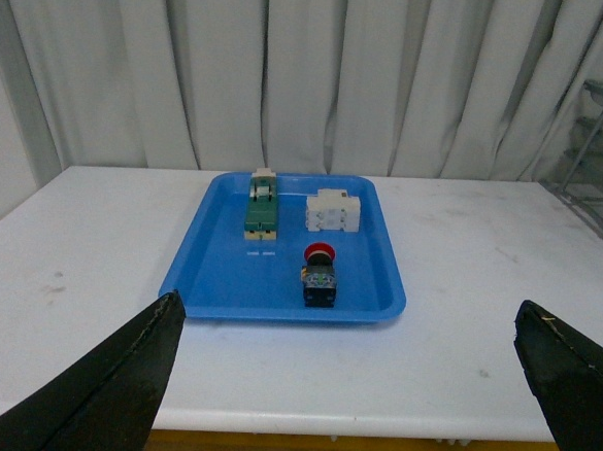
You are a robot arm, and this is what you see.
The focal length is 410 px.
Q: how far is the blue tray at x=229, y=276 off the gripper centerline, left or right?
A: 10 cm to the left.
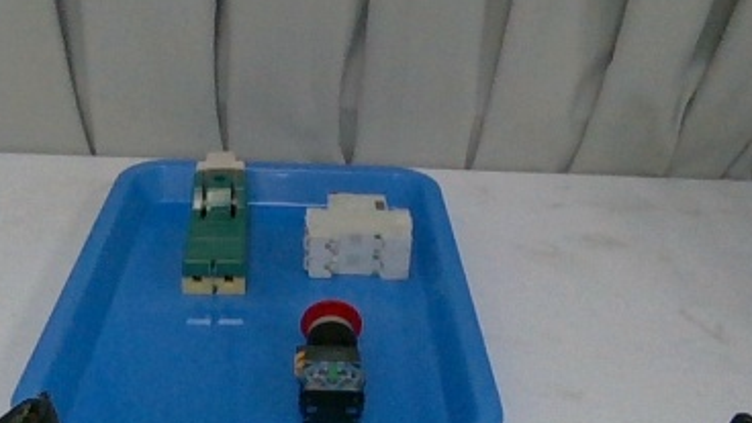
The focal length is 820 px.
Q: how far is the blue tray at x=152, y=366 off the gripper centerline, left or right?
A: 10 cm to the left.
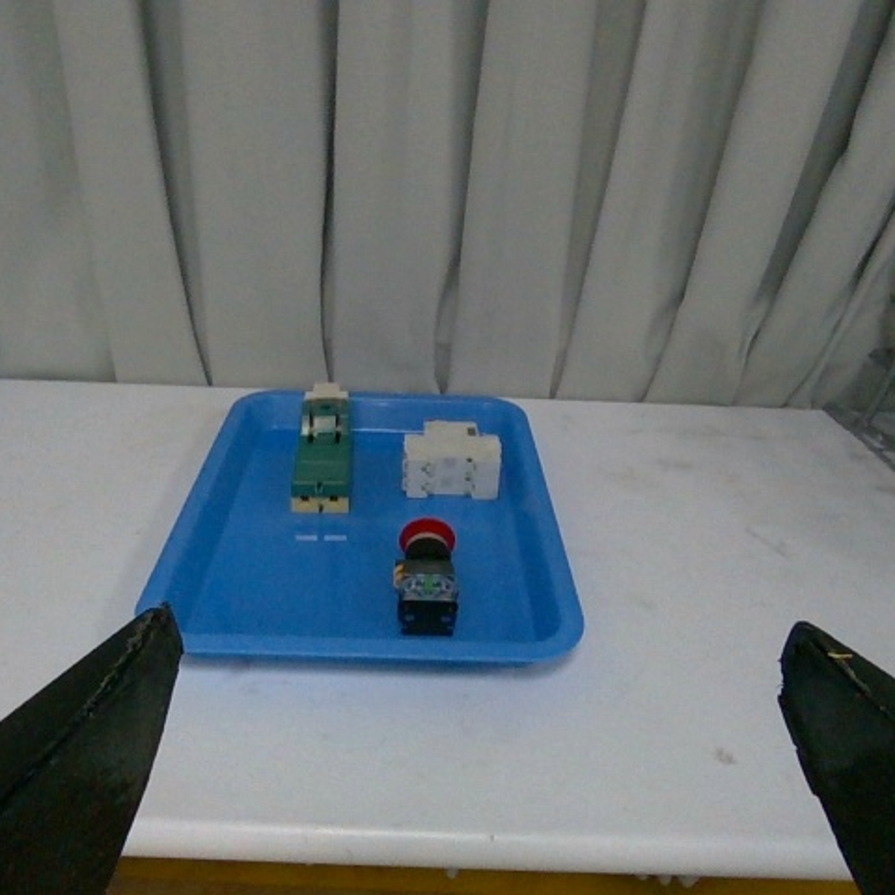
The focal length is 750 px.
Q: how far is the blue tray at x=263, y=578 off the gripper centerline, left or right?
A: 10 cm to the left.
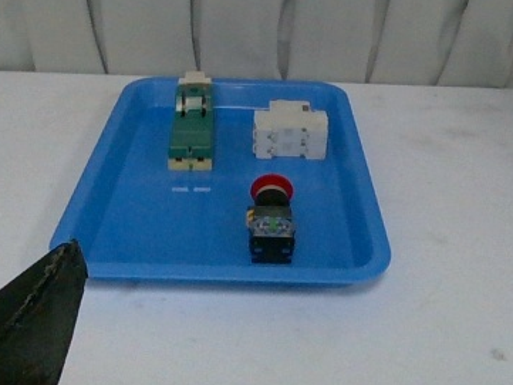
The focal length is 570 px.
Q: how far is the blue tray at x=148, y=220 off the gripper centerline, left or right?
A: 10 cm to the left.
